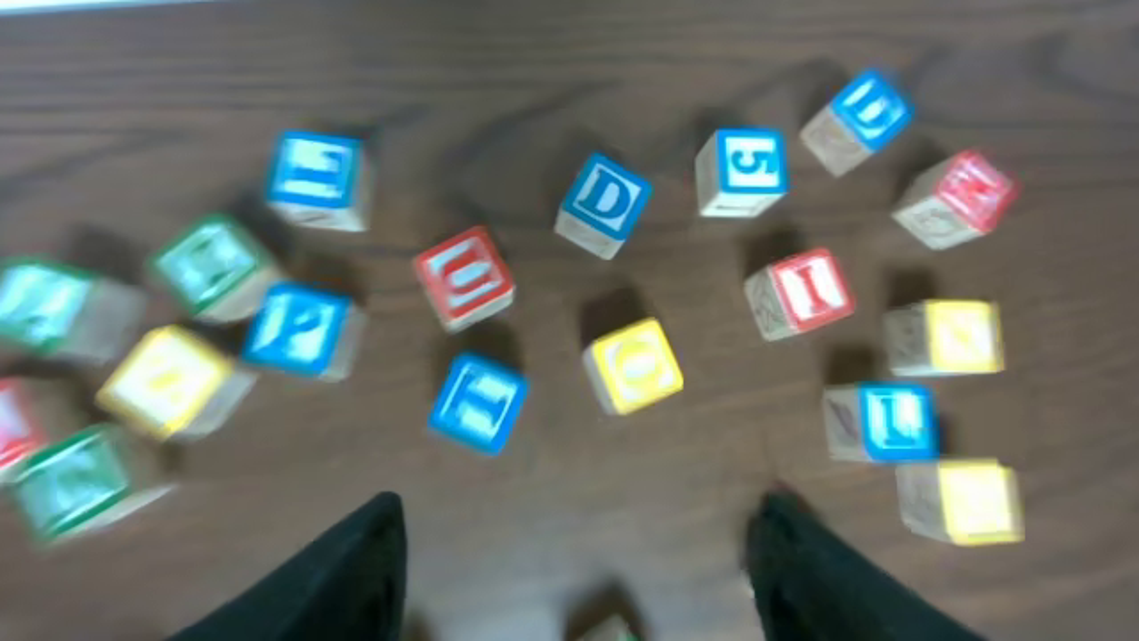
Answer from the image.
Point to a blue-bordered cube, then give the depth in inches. [476, 401], 8.7 in
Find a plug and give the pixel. can't see any plug
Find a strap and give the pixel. no strap in view
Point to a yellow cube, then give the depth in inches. [636, 364], 9.2 in
